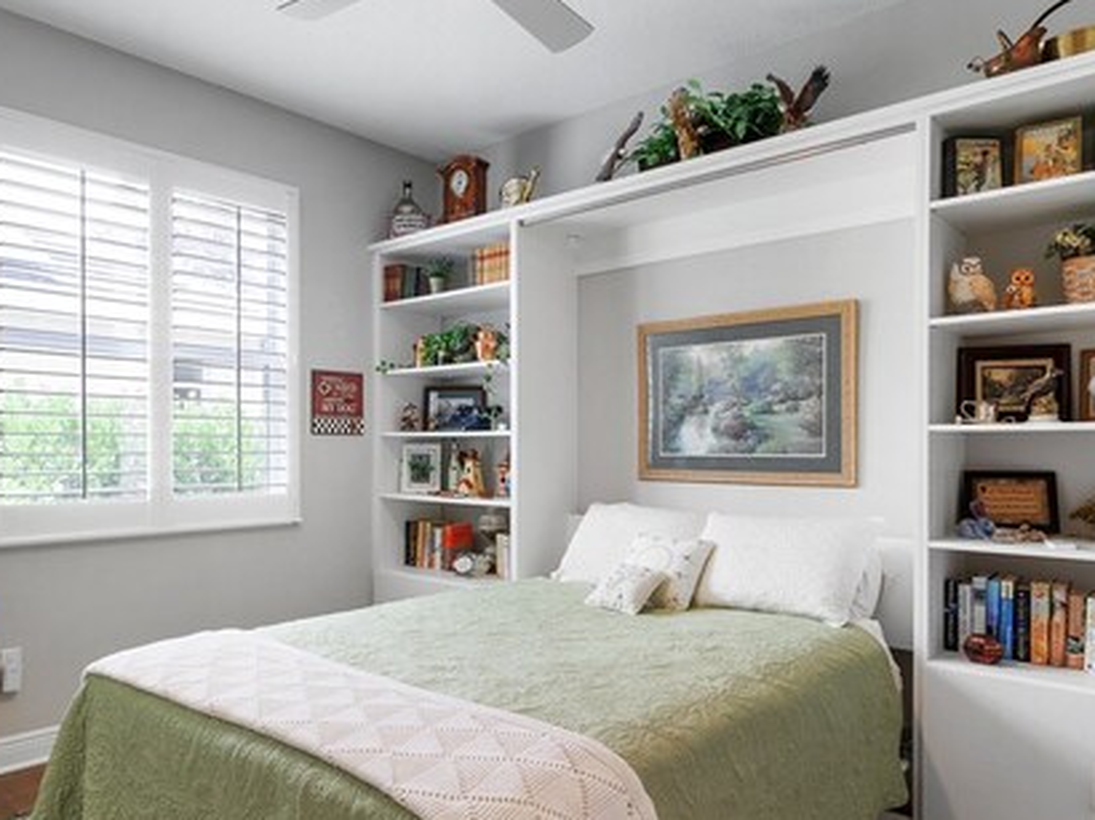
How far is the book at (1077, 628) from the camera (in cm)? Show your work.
Opposite edges: (1077, 589), (1074, 668)
Actual size: about 23.4 cm
Size in the image = sqrt((1077 - 1074)^2 + (668 - 589)^2) = 79 px
Focal length: about 830 px
Depth = focal length * actual size / size in the image = 830 * 23.4 / 79 = 245.8 cm
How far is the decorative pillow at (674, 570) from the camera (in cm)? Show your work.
Opposite edges: (623, 559), (709, 559)
Actual size: about 30.1 cm
Size in the image = 709 - 623 = 86 px
Depth = focal length * actual size / size in the image = 830 * 30.1 / 86 = 290.5 cm
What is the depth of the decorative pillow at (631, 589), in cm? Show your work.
Opposite edges: (592, 589), (660, 588)
Actual size: about 23.3 cm
Size in the image = sqrt((660 - 592)^2 + (589 - 588)^2) = 68 px
Depth = focal length * actual size / size in the image = 830 * 23.3 / 68 = 284.4 cm
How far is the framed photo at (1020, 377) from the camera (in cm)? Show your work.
Opposite edges: (955, 384), (1071, 381)
Actual size: about 37.1 cm
Size in the image = sqrt((1071 - 955)^2 + (384 - 381)^2) = 116 px
Depth = focal length * actual size / size in the image = 830 * 37.1 / 116 = 265.5 cm
